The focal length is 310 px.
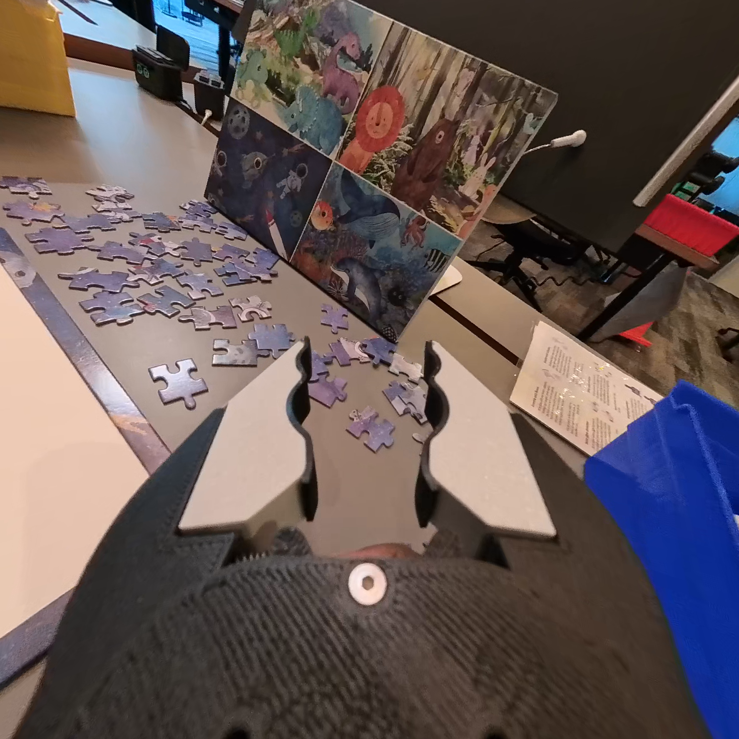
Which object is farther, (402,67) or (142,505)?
(402,67)

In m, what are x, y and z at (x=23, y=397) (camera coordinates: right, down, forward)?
(-0.193, 0.016, 0.173)

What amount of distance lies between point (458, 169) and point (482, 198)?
32 mm

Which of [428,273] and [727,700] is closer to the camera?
[727,700]

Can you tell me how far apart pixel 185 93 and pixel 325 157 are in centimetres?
59.8

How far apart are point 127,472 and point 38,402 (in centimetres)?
6.8

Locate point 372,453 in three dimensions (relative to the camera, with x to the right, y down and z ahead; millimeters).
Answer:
(2, 60, 222)

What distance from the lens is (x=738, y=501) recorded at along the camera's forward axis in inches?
9.51

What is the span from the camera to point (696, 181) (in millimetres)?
1370

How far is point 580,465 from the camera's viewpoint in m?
0.283

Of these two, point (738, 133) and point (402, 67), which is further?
point (738, 133)

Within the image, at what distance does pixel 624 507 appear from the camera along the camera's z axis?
20.6cm

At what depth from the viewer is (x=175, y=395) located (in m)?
0.203

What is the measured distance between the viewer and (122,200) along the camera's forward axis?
0.324 meters

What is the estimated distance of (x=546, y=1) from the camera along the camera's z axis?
0.774 feet

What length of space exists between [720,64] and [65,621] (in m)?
0.406

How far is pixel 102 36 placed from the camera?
624 mm

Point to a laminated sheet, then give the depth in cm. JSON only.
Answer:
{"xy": [579, 392], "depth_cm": 36.5}

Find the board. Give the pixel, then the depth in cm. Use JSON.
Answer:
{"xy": [360, 179], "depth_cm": 29.3}

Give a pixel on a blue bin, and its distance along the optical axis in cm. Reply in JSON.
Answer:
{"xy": [680, 520], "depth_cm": 16.2}
